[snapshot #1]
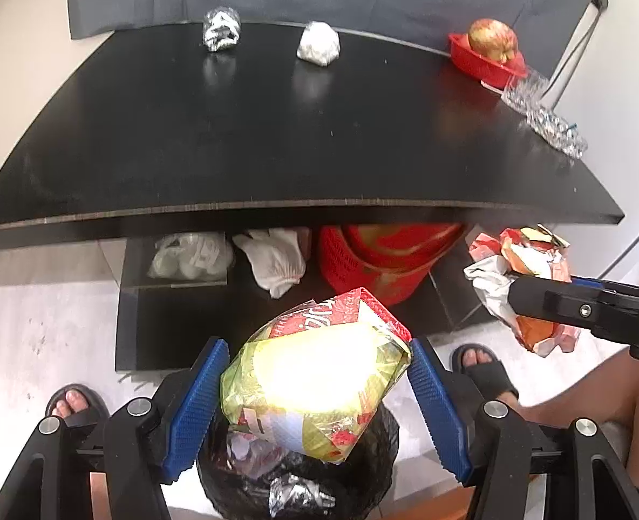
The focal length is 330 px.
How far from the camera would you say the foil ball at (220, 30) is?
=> 0.344 m
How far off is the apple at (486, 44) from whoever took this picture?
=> 0.449 m
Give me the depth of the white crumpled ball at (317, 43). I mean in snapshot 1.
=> 0.356 m
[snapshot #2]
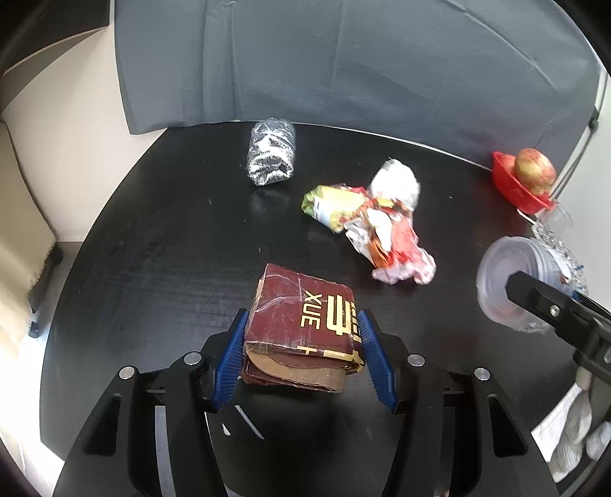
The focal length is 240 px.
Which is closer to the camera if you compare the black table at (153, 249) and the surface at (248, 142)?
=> the black table at (153, 249)
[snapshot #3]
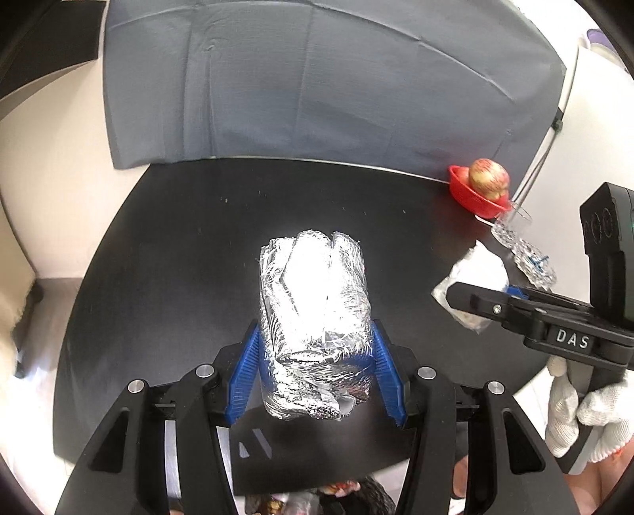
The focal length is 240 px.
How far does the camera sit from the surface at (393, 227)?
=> 0.352 m
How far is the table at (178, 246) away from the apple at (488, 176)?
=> 0.539 m
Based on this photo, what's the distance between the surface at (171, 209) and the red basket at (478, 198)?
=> 0.563 m
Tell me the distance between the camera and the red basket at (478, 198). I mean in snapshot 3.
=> 0.427 m
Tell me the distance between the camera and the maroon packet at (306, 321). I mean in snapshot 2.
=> 0.106 m
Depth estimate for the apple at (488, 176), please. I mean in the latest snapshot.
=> 0.379 m
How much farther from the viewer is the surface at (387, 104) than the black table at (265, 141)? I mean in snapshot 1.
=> 0.092 m
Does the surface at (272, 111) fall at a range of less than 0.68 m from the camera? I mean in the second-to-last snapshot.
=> yes
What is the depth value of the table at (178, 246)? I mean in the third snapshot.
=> 0.248 m
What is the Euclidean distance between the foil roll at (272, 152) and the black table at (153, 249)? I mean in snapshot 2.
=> 0.146 m
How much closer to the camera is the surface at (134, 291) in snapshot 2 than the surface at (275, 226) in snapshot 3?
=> 0.149 m
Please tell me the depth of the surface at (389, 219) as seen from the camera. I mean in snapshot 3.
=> 0.367 m
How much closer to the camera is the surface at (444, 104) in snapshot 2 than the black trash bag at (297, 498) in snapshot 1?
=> 0.067 m
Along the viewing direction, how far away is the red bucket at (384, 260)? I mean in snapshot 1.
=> 0.492 m
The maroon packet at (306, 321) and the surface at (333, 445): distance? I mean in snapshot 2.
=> 0.087 m
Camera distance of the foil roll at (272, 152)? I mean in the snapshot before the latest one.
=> 0.218 m
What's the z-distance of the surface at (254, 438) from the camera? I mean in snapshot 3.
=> 0.138 m
